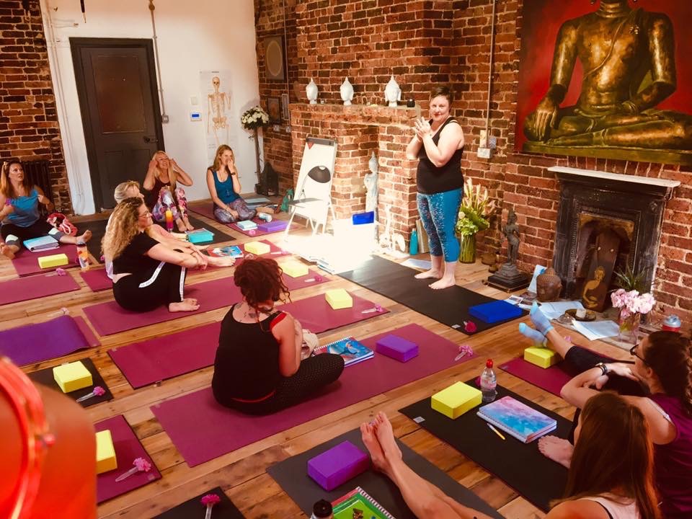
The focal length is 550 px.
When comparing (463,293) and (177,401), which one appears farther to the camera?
(463,293)

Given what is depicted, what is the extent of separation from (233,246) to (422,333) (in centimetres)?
272

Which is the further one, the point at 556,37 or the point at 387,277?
the point at 387,277

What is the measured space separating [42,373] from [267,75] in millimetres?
5839

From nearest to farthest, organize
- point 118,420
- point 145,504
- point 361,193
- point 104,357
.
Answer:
point 145,504 → point 118,420 → point 104,357 → point 361,193

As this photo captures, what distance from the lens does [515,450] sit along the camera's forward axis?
2.61 m

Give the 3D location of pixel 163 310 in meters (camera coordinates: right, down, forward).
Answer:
(-1.43, 0.40, 4.30)

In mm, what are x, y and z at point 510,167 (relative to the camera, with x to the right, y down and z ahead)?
(1424, -794, 4766)

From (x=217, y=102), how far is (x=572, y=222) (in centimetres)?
552

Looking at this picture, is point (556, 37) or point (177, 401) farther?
point (556, 37)

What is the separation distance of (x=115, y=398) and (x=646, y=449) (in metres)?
2.66

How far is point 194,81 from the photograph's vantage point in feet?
25.2

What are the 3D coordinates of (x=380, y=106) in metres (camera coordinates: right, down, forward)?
(0.34, -1.51, 5.44)

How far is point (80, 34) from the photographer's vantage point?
6770mm

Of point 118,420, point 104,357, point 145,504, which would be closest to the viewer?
point 145,504

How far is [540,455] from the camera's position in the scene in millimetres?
2564

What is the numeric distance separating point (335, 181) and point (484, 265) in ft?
6.69

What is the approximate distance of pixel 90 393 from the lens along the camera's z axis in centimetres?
312

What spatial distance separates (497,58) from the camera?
188 inches

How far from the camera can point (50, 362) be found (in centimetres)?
349

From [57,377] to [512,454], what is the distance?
2.50m

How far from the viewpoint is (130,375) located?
331cm

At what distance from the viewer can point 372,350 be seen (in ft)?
11.8
